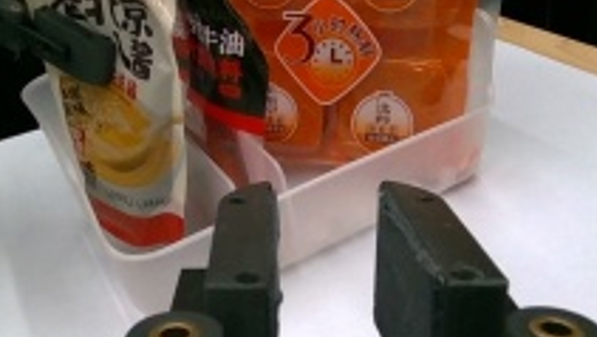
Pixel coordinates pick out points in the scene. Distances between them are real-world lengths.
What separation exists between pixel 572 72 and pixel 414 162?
0.217 metres

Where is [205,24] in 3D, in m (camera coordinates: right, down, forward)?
(-0.041, -0.063, 0.269)

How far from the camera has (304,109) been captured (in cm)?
36.2

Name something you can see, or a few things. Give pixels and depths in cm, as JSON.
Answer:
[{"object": "spouted pouch", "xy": [131, 148], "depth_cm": 28.1}]

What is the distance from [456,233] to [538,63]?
44.1cm

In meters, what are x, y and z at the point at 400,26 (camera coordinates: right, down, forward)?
(0.054, -0.075, 0.332)

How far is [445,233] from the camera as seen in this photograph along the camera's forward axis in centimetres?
8.9

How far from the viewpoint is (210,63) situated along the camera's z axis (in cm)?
27.5

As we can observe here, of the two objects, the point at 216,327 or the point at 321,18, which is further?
the point at 321,18

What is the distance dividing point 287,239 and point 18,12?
16.0cm

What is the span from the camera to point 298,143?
0.371 m

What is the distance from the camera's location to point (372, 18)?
335mm

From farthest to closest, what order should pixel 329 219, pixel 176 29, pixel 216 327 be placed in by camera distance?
pixel 329 219
pixel 176 29
pixel 216 327

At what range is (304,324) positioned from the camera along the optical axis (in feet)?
0.934

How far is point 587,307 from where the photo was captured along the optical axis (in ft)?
0.904

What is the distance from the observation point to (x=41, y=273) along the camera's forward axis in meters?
0.340

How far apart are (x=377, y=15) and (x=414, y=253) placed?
265 mm

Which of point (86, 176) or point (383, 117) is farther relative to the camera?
point (383, 117)
